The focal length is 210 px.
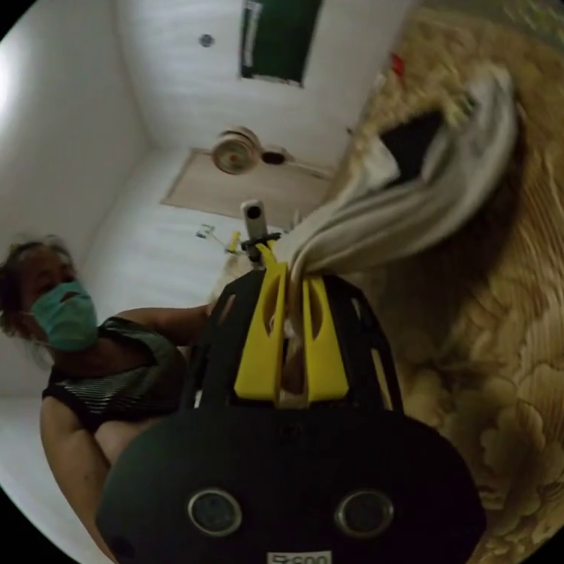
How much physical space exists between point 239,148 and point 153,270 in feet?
6.276

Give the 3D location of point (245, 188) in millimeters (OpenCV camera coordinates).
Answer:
(-520, -1300, 2735)

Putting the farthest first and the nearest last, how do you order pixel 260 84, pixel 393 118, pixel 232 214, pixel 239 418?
1. pixel 232 214
2. pixel 260 84
3. pixel 393 118
4. pixel 239 418

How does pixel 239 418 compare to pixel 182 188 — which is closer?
pixel 239 418

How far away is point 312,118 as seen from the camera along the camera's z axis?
6.836 feet

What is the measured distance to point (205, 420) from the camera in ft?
0.161

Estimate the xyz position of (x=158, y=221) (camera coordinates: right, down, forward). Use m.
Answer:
(-1.703, -0.794, 2.543)

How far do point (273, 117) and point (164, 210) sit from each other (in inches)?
75.41

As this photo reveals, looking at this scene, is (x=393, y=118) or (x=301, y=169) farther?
(x=301, y=169)

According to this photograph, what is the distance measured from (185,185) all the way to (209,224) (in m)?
0.774

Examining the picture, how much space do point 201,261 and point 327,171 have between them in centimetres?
223.7

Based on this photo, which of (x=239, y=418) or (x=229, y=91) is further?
(x=229, y=91)

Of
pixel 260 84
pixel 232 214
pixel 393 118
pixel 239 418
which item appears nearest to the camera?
pixel 239 418

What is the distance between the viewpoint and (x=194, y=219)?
262.1 cm

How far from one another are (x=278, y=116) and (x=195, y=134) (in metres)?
1.302

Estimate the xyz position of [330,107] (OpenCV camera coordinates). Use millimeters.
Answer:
(531, -2039, 1886)

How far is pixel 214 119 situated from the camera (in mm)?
2239

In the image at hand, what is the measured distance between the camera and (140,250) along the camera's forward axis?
2.430 m

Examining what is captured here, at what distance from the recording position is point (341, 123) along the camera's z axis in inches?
81.34

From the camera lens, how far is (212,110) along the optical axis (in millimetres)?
2098

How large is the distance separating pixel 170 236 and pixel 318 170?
2.320 m

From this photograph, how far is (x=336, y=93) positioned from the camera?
1.703m

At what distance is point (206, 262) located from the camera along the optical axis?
254.1 centimetres
